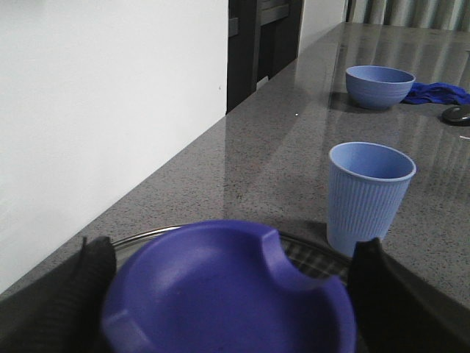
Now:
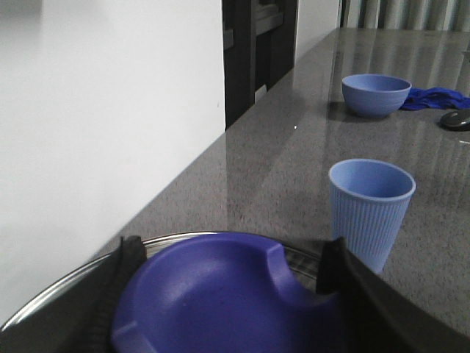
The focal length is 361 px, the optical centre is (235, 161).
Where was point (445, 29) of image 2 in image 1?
[450, 28]
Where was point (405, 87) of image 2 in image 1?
[409, 79]
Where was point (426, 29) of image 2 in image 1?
[431, 27]
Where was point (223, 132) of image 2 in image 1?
[224, 116]
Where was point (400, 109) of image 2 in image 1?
[402, 102]
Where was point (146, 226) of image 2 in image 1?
[142, 201]
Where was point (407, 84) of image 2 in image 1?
[411, 77]
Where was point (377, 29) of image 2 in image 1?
[383, 25]
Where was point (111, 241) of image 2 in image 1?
[106, 213]
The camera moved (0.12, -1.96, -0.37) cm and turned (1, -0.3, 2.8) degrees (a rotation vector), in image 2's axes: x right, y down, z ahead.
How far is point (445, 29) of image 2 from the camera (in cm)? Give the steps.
In image 1: (450, 28)
Lens distortion: small
With the camera's turn undone = (450, 28) rotated by (-1, 0.3, -2.8) degrees = (445, 24)
Shift in y = 24 - 29 = -5 px, too small to triangulate
Depth ~ 195.4 cm
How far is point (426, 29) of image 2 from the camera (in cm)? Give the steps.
In image 1: (431, 27)
Lens distortion: small
With the camera's turn undone = (431, 27) rotated by (-1, 0.3, -2.8) degrees = (426, 24)
Shift in y = 24 - 29 = -5 px, too small to triangulate
Depth ~ 200.6 cm
